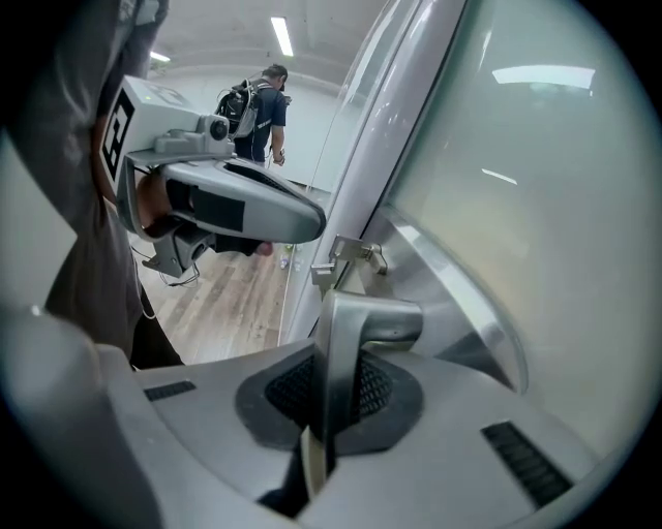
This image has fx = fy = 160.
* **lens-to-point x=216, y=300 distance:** 107.3cm
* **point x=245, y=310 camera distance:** 109.8cm
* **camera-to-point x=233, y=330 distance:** 97.4cm
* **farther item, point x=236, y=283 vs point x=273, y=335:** point x=236, y=283
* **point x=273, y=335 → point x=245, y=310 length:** 29.8cm
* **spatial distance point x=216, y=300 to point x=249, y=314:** 31.0cm
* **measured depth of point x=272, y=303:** 119.1cm
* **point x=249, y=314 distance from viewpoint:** 108.5cm
